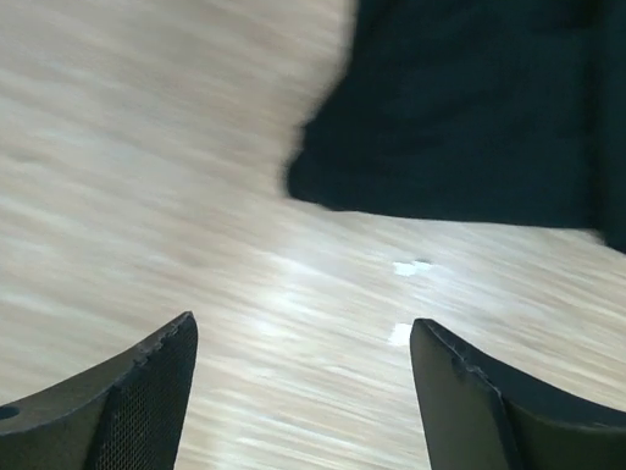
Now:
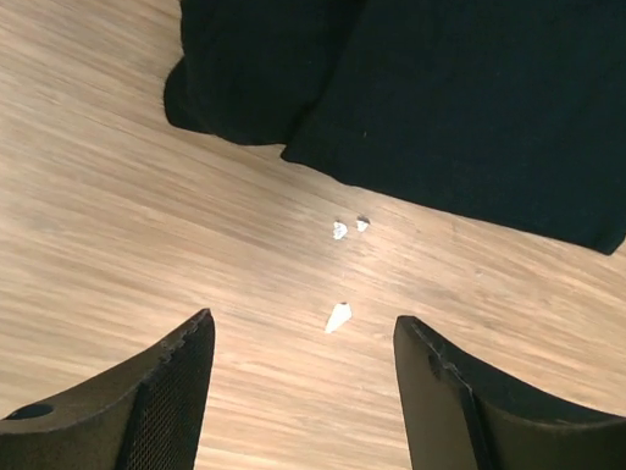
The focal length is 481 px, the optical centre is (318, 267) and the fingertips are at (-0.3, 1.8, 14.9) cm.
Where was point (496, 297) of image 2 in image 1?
[537, 323]
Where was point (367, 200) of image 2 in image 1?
[426, 247]
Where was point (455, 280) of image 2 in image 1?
[501, 308]
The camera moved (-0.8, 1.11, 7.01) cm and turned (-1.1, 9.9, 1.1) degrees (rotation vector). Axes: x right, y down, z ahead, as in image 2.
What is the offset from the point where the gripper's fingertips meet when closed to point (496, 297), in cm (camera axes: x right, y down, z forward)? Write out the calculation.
Same point in image 1: (537, 323)
Lens distortion: small
With the camera's turn undone = (537, 323) rotated by (1.1, -9.9, -1.1) degrees = (444, 307)
Shift in x = 444 - 496 = -52 px
Pixels from centre = 444 - 318 = 126 px
Depth = (focal length × move right - pixels from centre × move ahead) / shift = (481 × (-0.8) - 126 × 7.01) / (-52) = (-384.8 - 883.26) / (-52) = -1268.06 / (-52) = 24.4 cm
Right of the camera = (x - centre x) × depth / focal length = (496 - 318) × 24.4 / 481 = 9.0 cm
Down from the camera = (y - centre y) × depth / focal length = (297 - 267) × 24.4 / 481 = 1.5 cm
Offset = (right, down, depth) - fingertips = (9.0, 1.5, 24.4) - (-0.3, 1.8, 14.9) = (9.3, -0.3, 9.5) cm
Between the fingers? no
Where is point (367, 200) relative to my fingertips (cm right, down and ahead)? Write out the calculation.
Same point in image 1: (426, 247)
Lens distortion: small
With the camera's turn undone = (426, 247) rotated by (1.1, -9.9, -1.1) degrees = (341, 237)
Shift in y = 237 - 200 = 37 px
Pixels from centre = 237 - 267 = -30 px
Depth = (focal length × move down - pixels from centre × move ahead) / shift = (481 × 1.11 - (-30) × 7.01) / 37 = (533.91 - (-210.3)) / 37 = 744.21 / 37 = 20.1 cm
Right of the camera = (x - centre x) × depth / focal length = (367 - 318) × 20.1 / 481 = 2.0 cm
Down from the camera = (y - centre y) × depth / focal length = (200 - 267) × 20.1 / 481 = -2.8 cm
Offset = (right, down, depth) - fingertips = (2.0, -2.8, 20.1) - (-0.3, 1.8, 14.9) = (2.3, -4.6, 5.2) cm
Between the fingers? no
